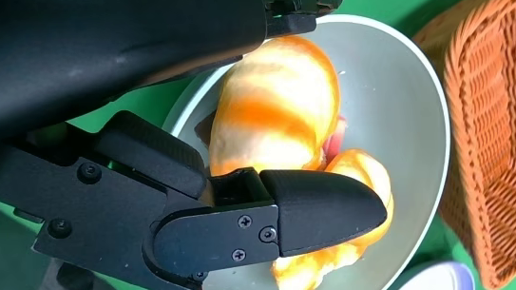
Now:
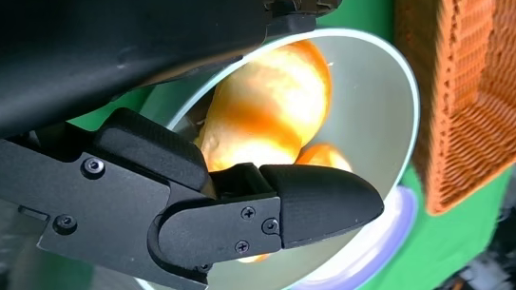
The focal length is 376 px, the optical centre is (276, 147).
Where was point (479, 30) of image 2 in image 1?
[496, 104]
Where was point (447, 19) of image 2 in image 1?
[458, 110]
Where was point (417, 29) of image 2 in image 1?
hidden
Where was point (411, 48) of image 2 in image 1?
hidden
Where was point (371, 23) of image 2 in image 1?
hidden
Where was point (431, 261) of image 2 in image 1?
out of view
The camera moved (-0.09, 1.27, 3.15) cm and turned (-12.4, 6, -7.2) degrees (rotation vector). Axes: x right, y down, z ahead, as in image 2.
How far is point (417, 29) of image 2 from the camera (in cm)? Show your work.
Same point in image 1: hidden, so can't triangulate
Depth by eye ≈ 28.3 cm
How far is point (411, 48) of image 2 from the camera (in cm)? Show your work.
Same point in image 1: hidden, so can't triangulate
Depth by eye ≈ 30.3 cm
